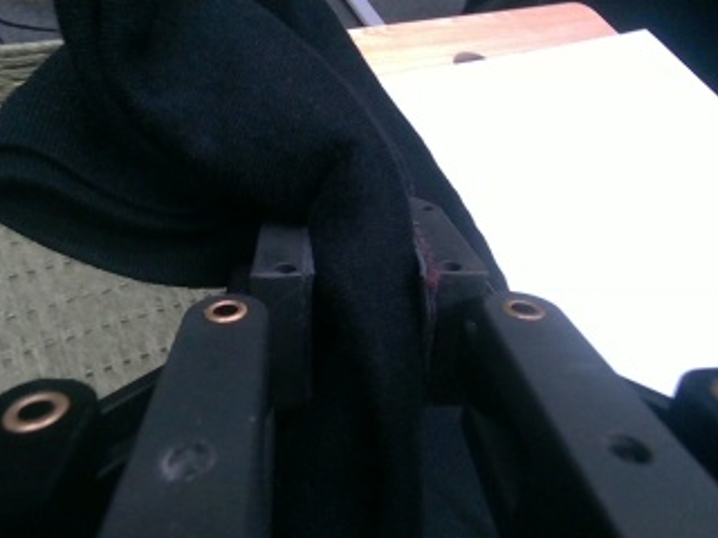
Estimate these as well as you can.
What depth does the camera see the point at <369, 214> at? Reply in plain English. The distance between the lens and the point at <369, 214> is 0.096 meters.
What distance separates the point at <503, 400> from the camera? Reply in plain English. From where the picture was taken, the point at <503, 400> is about 0.070 meters away.
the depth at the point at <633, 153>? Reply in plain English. The point at <633, 153> sits 0.492 meters from the camera.
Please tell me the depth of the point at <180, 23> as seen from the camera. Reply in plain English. Measured from the camera, the point at <180, 23> is 0.095 meters away.
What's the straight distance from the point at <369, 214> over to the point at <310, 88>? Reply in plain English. The 3D distance between the point at <369, 214> and the point at <310, 88> comes to 0.028 meters.
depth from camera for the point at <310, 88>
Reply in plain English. From the lens, the point at <310, 88> is about 0.097 meters away.
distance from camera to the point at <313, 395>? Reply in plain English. The point at <313, 395> sits 0.093 meters from the camera.
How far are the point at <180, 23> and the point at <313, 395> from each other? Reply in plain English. The distance of the point at <180, 23> from the point at <313, 395> is about 0.079 meters.
